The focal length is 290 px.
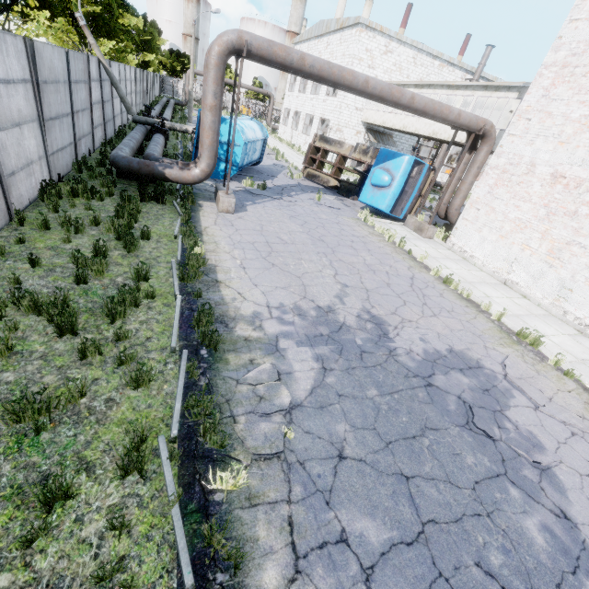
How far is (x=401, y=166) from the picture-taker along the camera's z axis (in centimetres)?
1434

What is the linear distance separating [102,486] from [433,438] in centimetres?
449

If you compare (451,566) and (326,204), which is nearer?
(451,566)

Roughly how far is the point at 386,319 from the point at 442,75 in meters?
32.7

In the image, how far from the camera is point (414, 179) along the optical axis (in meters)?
15.0

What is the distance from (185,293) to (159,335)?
1406mm

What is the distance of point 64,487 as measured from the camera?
9.98ft

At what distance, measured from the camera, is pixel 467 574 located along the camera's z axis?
10.6ft

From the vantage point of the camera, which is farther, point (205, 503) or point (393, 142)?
point (393, 142)

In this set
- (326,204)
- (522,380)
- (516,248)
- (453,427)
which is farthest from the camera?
(326,204)

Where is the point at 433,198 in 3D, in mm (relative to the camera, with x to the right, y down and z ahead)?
(12553, -8659, 26516)

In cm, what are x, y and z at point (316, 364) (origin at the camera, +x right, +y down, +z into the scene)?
(40, 129, 541)

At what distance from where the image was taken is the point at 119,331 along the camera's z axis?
4.97 metres

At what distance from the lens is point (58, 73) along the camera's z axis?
9250mm

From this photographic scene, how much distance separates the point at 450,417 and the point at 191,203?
10.3 meters

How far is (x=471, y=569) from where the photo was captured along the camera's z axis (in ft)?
10.8

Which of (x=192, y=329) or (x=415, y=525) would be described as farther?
(x=192, y=329)

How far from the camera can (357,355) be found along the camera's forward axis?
5.90 m

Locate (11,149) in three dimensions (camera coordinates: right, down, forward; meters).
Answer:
(-6.73, -3.45, 7.01)

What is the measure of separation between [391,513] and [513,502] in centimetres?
191

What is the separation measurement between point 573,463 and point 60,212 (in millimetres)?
12555

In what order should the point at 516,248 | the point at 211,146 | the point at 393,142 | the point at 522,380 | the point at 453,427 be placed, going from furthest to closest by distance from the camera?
the point at 393,142 → the point at 516,248 → the point at 211,146 → the point at 522,380 → the point at 453,427

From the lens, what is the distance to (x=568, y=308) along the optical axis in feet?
32.6
